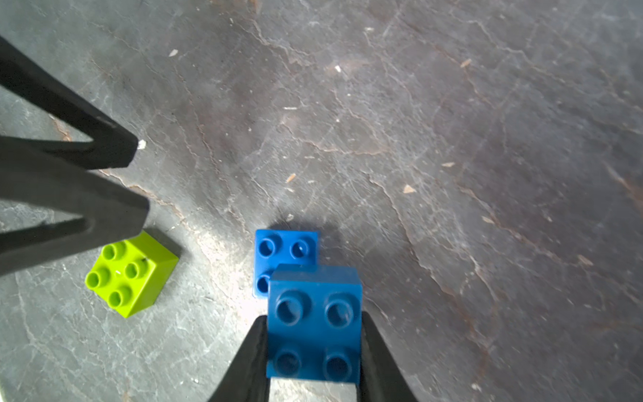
- the spot at pixel (x=388, y=207) minus the blue brick near (x=316, y=298) depth: 5 cm
- the spot at pixel (x=128, y=24) minus the tabletop near (x=457, y=137) depth: 2 cm
- the spot at pixel (x=503, y=8) minus the spot at pixel (x=58, y=197) depth: 8 cm
- the spot at pixel (x=287, y=157) distance from viewpoint: 14 cm
- the spot at pixel (x=327, y=386) z distance from camera: 13 cm
- depth reading for the spot at pixel (x=148, y=399): 14 cm
